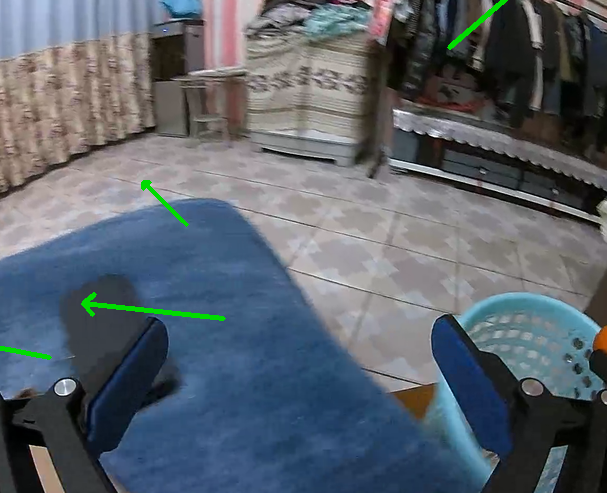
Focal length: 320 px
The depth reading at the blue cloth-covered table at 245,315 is 28 cm.
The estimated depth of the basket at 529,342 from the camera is 32 cm.
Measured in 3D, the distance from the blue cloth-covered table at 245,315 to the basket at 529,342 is 34 cm.
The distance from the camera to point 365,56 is 160 cm.
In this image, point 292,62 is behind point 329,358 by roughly 147 cm.
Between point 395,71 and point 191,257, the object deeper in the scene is point 395,71.
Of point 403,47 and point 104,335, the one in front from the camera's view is point 104,335.
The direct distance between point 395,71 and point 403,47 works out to 17 cm.
